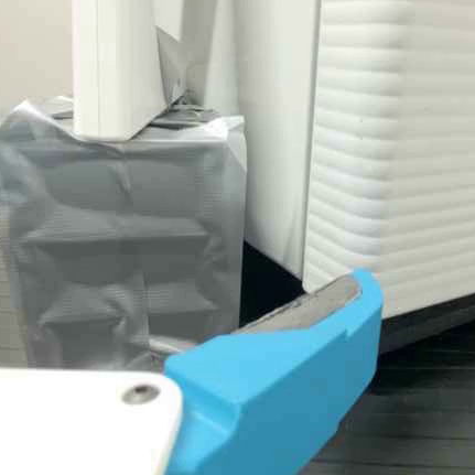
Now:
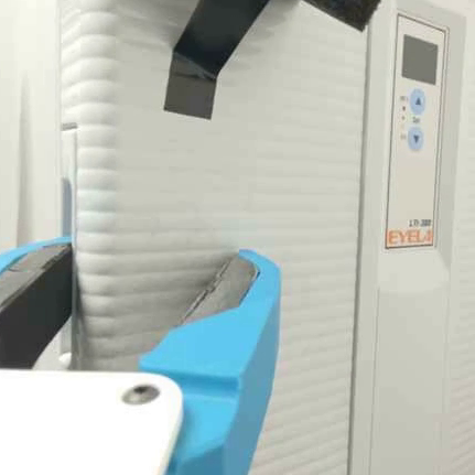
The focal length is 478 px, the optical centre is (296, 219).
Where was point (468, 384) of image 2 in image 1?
out of view
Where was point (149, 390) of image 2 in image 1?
on the gripper
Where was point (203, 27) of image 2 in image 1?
out of view
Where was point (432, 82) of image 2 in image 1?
out of view
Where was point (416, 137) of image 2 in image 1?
out of view
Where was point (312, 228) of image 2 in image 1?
out of view
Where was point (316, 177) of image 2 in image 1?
out of view
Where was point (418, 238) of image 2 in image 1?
out of view
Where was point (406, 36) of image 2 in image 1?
out of view
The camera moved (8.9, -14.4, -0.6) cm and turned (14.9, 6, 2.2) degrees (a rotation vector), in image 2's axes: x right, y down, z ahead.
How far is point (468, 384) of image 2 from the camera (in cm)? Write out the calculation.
Same point in image 1: out of view, so can't triangulate
Depth ≈ 23.7 cm
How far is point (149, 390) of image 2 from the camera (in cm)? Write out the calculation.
Same point in image 1: it moves with the camera, so can't triangulate
Depth ≈ 7.1 cm
